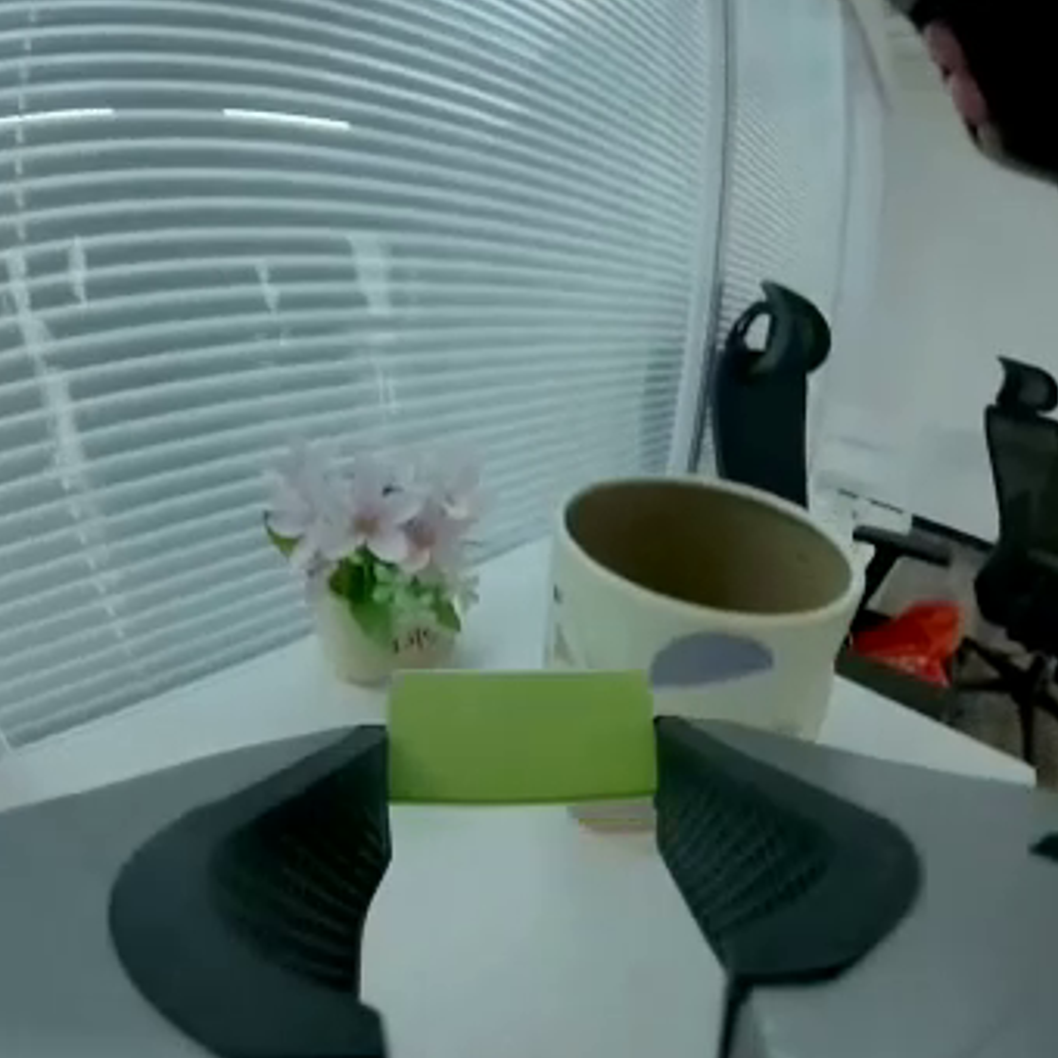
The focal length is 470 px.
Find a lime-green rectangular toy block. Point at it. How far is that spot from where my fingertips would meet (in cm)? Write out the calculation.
Where the fingertips would meet: at (558, 722), depth ≈ 11.0 cm
Lime-green rectangular toy block: at (521, 739), depth ≈ 8.9 cm
Ahead = object depth - fingertip depth = 8.9 - 11.0 = -2.1 cm
Right of the fingertips ≈ -0.9 cm
Down from the fingertips ≈ -0.6 cm
Straight-line distance = √(ahead² + right² + down²) = √((-2.1)² + (-0.9)² + (-0.6)²) = 2.4 cm
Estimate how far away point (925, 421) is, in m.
2.246
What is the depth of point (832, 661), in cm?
20.9
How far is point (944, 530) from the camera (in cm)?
229.6
